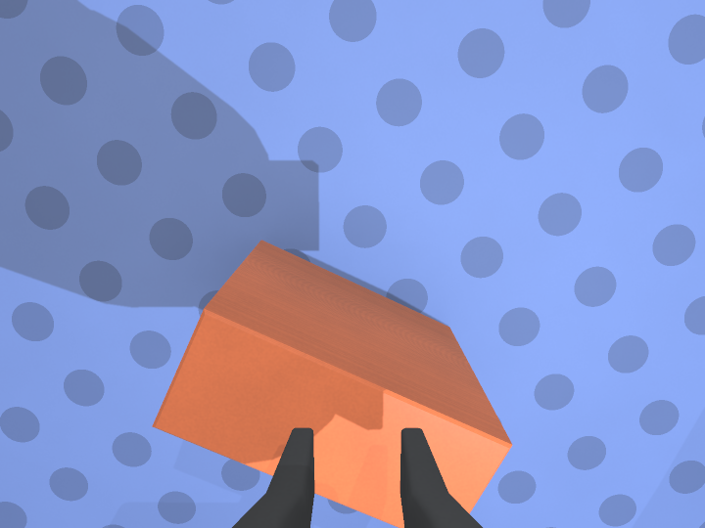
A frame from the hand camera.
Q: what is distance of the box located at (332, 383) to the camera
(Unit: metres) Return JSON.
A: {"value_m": 0.121}
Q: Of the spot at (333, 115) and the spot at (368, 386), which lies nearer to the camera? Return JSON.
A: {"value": "spot at (368, 386)"}
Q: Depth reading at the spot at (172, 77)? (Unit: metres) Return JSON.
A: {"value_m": 0.182}
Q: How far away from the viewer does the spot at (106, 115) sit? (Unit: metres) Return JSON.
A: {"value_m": 0.185}
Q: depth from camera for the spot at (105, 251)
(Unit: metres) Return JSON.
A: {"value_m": 0.197}
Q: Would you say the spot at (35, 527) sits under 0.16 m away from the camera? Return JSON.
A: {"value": false}
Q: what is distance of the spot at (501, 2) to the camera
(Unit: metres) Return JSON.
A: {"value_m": 0.178}
